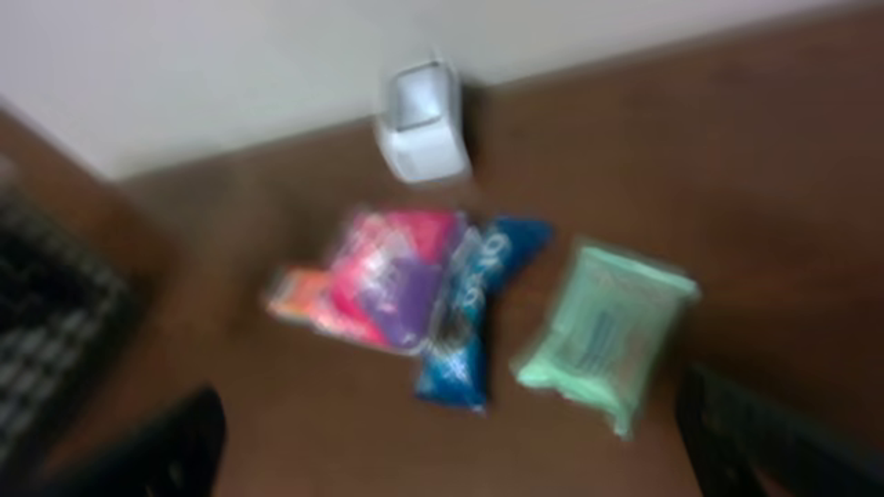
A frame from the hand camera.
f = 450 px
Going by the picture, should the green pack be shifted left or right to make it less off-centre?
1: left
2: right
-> 1: left
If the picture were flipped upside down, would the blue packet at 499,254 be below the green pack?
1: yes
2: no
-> 1: yes
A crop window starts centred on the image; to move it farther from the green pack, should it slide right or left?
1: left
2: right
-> 1: left
